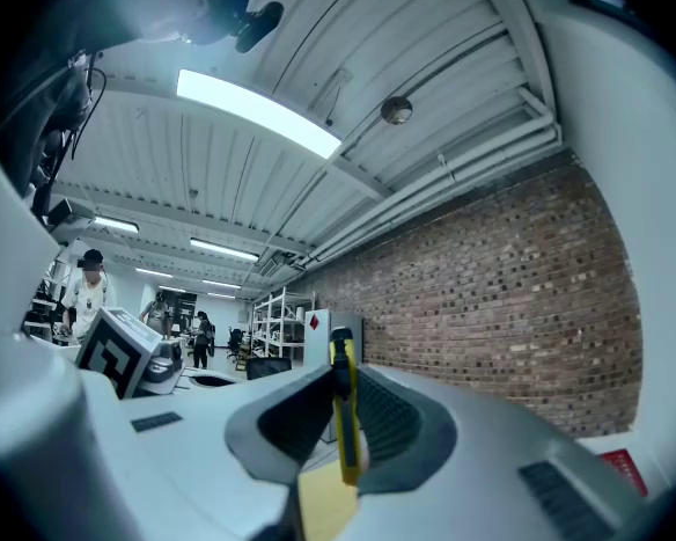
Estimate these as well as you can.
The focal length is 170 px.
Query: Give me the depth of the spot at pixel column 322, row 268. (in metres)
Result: roughly 3.296 m
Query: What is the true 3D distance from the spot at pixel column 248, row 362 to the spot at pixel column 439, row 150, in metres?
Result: roughly 2.765 m
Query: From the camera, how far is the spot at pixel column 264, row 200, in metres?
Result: roughly 2.153 m
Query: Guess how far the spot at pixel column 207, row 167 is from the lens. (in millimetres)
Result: roughly 1545 mm
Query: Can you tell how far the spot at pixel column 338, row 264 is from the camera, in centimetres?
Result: roughly 288.2 cm
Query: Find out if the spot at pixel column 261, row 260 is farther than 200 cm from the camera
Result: yes
